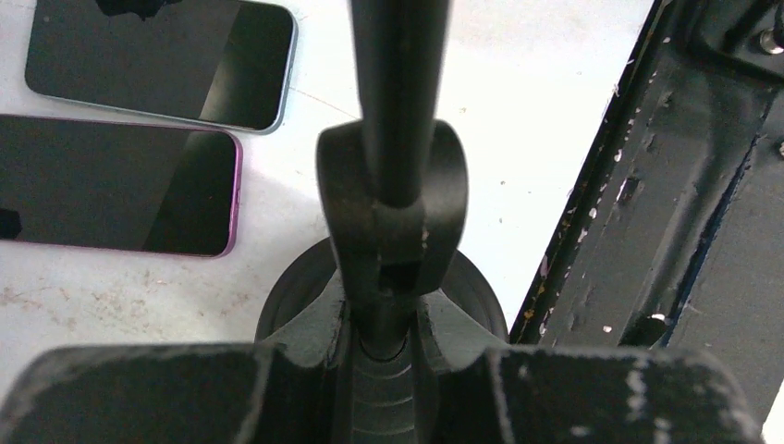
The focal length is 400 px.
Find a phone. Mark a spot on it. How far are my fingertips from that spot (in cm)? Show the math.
Where the fingertips would meet: pixel (388, 270), depth ~ 14.9 cm
Phone: pixel (180, 59), depth ~ 21.8 cm
Forward = object depth - fingertip depth = 21.8 - 14.9 = 6.9 cm
Right of the fingertips ~ -11.6 cm
Down from the fingertips ~ -10.8 cm
Total distance = sqrt(forward**2 + right**2 + down**2) = sqrt(6.9**2 + (-11.6)**2 + (-10.8)**2) = 17.3 cm
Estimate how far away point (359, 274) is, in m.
0.075
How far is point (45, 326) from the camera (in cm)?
22.5
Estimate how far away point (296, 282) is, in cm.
19.1
